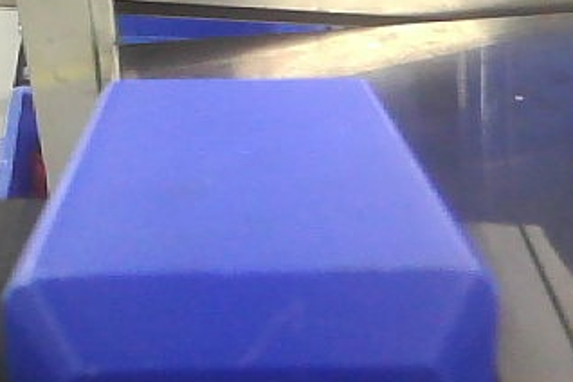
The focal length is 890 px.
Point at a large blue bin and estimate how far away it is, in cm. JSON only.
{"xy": [249, 303], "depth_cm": 7.1}
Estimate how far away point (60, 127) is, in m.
0.636
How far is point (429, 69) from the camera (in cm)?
59.0
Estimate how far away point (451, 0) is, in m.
0.654
